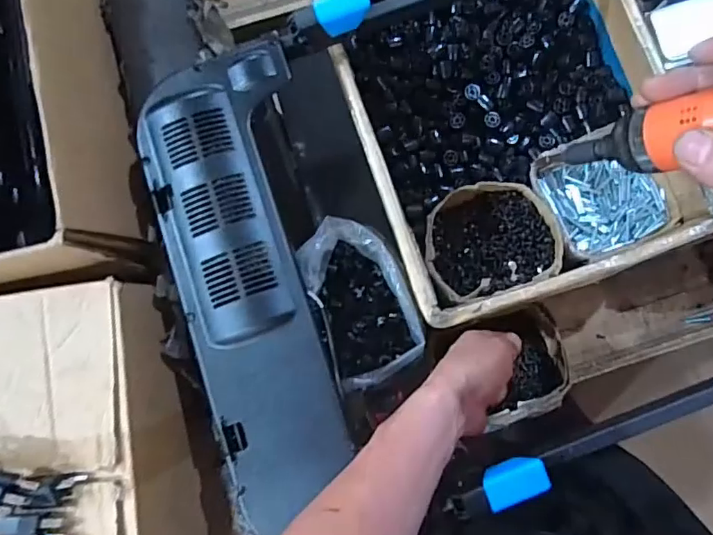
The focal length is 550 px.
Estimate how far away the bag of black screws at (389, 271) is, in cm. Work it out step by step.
Edges: (328, 216), (386, 380)
True span ~ 19.2 cm
Span in pixels = sqrt((386 - 328)**2 + (380 - 216)**2) = 174 px
Distance from the camera = focal length * true span / span in pixels = 550 * 19.2 / 174 = 60.7 cm
